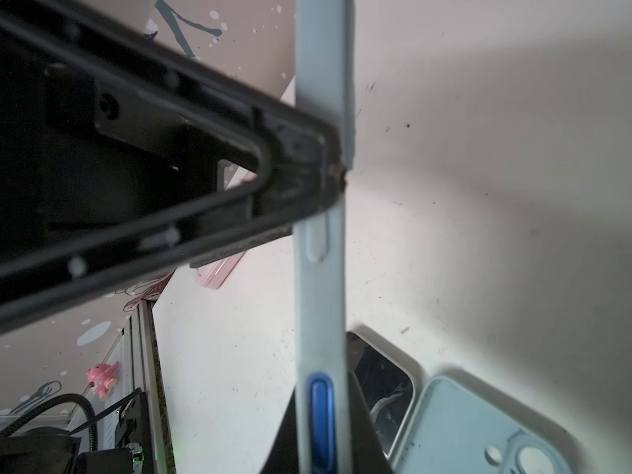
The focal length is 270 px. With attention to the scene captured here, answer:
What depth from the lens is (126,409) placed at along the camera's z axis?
42.0cm

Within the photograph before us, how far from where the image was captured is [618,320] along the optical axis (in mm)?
132

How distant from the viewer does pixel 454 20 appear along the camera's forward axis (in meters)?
0.288

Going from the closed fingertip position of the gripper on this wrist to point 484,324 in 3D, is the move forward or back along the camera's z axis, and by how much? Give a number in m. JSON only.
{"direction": "forward", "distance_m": 0.075}

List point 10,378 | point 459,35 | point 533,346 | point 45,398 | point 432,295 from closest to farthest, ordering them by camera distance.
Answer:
1. point 533,346
2. point 432,295
3. point 459,35
4. point 10,378
5. point 45,398

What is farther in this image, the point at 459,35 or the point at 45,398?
the point at 45,398

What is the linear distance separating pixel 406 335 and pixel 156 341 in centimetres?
44.8

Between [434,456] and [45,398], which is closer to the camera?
[434,456]

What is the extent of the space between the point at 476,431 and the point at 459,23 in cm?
35.4

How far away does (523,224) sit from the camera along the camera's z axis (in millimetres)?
175

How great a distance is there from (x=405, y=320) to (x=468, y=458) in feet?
0.267

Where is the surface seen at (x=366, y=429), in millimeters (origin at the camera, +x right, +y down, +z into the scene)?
(13, 46, 68)

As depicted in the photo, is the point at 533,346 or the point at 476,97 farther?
the point at 476,97

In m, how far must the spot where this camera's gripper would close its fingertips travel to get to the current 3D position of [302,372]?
0.045

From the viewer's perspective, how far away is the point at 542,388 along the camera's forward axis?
142 millimetres

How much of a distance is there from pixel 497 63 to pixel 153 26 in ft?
1.668

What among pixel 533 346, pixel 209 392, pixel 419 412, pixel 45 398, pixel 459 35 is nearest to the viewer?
pixel 533 346

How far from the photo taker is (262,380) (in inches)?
11.00

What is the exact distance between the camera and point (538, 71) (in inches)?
8.11

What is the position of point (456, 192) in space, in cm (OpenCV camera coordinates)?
(11.7, -3.4, 21.5)

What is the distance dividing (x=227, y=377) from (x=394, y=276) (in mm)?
229

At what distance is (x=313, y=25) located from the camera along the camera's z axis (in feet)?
0.179

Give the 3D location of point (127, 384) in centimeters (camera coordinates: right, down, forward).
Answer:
(-32.5, 23.8, 47.5)

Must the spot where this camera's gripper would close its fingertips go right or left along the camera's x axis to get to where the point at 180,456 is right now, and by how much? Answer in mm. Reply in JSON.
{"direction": "left", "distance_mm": 162}

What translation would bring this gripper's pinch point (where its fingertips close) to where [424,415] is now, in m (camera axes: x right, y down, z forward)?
(0.068, 0.060, 0.079)

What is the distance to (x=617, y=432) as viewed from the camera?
0.121 metres

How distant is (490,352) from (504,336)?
1.3 centimetres
